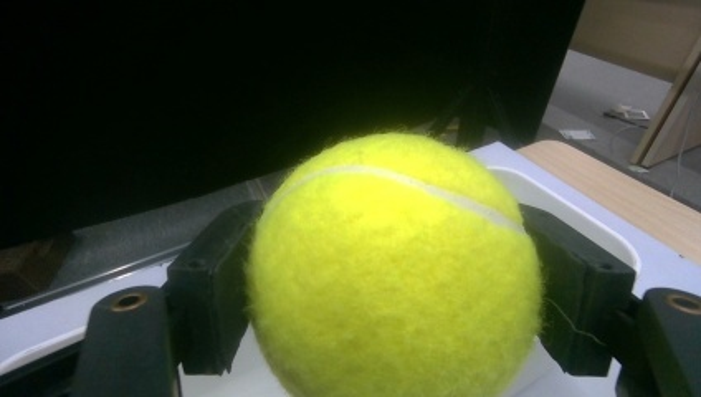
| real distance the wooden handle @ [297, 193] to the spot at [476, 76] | not in this picture |
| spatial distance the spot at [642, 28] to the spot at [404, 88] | 93.3 centimeters |
